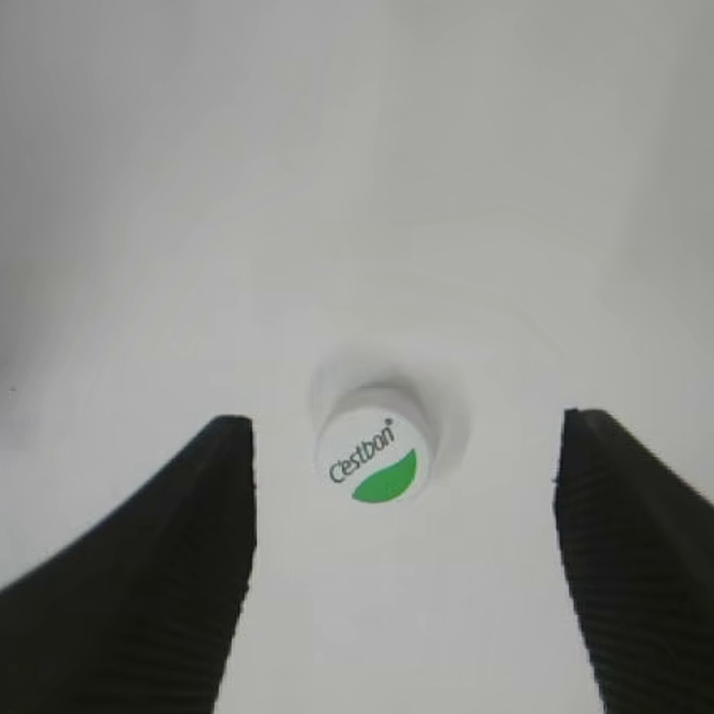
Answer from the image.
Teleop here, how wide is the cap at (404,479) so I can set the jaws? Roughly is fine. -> 3 centimetres
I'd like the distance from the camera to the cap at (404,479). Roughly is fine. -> 20 centimetres
